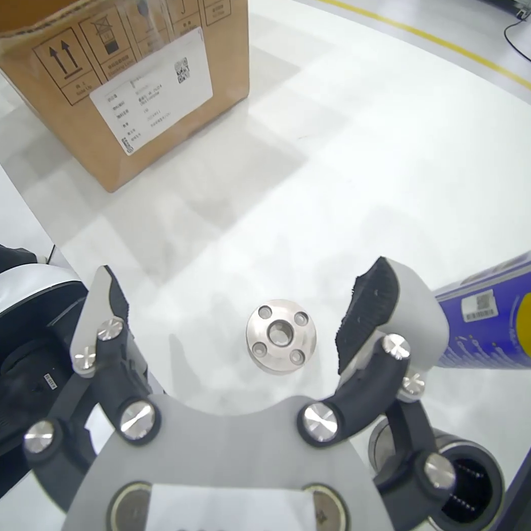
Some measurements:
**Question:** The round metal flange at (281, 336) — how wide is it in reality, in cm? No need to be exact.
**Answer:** around 6 cm

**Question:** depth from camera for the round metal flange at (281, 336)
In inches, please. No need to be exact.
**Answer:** around 8 in

